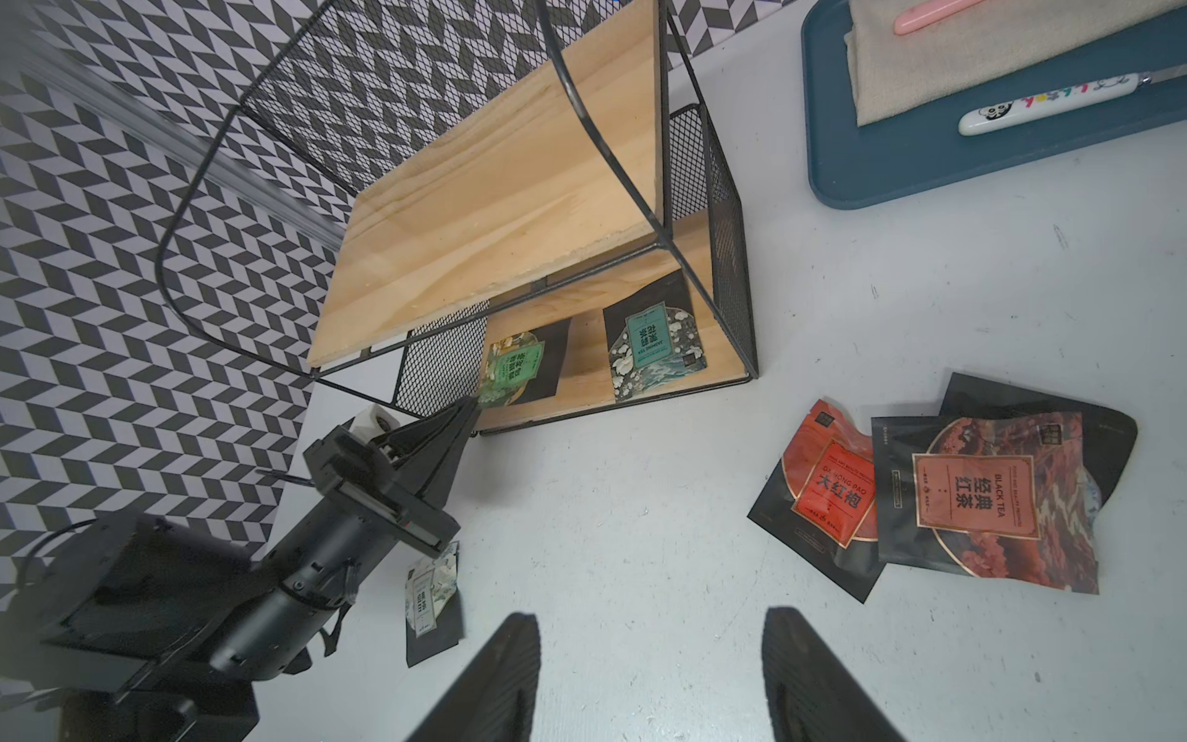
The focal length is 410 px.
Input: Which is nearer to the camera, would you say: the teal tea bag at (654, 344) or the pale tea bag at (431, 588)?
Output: The teal tea bag
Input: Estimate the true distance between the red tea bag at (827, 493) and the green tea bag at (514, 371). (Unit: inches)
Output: Approximately 11.1 in
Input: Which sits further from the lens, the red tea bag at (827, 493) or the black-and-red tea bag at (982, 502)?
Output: The red tea bag
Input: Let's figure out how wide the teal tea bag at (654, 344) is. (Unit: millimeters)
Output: Approximately 75 mm
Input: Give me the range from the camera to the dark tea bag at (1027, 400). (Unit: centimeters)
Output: Approximately 22.4 cm
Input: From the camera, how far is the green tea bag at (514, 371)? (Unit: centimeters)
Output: Approximately 40.4 cm
